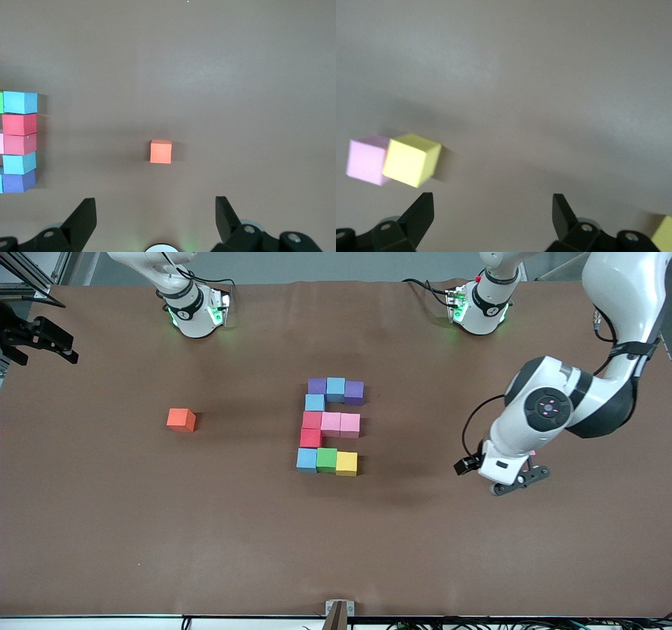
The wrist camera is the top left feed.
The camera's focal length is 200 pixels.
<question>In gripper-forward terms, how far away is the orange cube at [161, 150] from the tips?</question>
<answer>43.8 cm ahead.</answer>
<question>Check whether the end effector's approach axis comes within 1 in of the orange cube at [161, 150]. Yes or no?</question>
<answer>No.</answer>
